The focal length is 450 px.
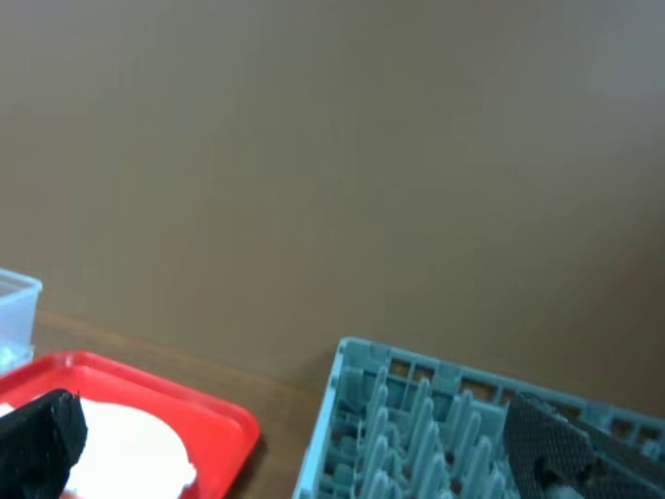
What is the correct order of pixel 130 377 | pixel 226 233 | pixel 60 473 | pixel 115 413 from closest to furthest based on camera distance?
pixel 60 473, pixel 115 413, pixel 130 377, pixel 226 233

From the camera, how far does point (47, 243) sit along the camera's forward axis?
0.678m

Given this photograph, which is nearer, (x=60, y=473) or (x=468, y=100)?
(x=60, y=473)

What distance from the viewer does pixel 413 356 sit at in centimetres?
61.7

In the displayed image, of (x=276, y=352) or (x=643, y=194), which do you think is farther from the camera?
(x=276, y=352)

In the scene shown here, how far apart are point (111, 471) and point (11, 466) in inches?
15.15

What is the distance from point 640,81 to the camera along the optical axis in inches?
21.41

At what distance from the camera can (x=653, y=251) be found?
22.53 inches

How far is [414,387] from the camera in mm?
622

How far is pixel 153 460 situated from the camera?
16.57 inches

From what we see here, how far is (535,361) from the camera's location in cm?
61.3

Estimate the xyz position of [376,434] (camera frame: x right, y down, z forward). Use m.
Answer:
(0.044, 0.192, 0.471)

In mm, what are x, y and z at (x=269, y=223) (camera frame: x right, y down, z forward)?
(-89, -36, 625)

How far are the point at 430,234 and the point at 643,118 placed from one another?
0.893 ft

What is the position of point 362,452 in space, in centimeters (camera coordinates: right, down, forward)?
(3.3, 23.0, 51.4)

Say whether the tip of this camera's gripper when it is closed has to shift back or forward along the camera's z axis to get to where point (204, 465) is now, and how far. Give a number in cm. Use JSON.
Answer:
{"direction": "forward", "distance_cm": 35.9}

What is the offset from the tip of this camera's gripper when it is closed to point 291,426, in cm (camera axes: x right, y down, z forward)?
(-4.4, 18.9, 47.1)

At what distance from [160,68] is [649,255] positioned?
67.3 cm

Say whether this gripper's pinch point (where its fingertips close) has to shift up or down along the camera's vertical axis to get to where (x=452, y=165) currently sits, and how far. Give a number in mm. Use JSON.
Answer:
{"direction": "up", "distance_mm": 141}

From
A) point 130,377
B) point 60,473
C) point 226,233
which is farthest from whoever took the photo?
point 226,233

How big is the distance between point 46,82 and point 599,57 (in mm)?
739

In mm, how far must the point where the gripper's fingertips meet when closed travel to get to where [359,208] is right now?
522

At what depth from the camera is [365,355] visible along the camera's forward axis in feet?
2.032

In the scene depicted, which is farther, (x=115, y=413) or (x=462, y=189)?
(x=462, y=189)

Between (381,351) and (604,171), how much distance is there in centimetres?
35.1

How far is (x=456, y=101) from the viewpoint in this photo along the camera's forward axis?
570 mm

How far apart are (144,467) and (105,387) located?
0.176m
